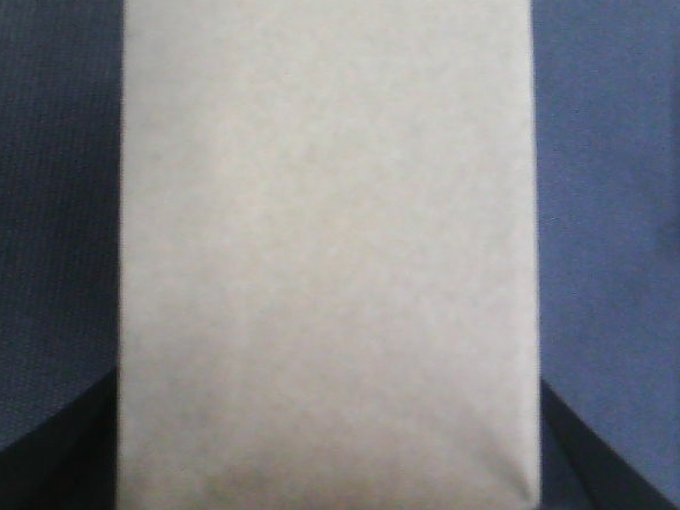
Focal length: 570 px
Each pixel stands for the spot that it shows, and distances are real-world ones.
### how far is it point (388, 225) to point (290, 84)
2.2cm.

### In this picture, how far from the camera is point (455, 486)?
7.1cm.

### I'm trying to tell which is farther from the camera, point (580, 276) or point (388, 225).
Point (580, 276).

